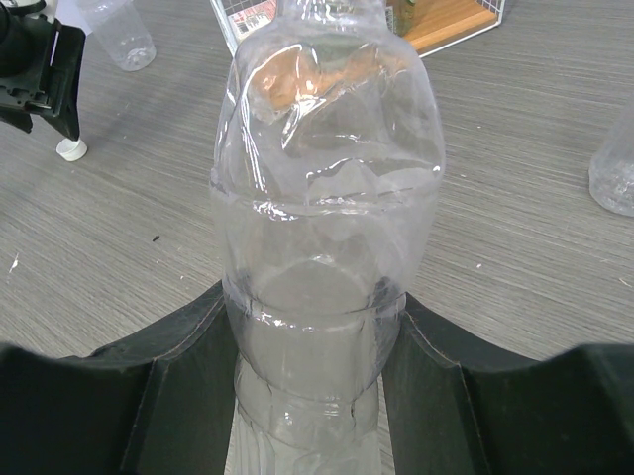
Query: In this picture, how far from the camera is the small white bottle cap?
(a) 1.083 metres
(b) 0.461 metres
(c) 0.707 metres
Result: (b)
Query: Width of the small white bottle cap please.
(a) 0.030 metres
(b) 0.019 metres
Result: (a)
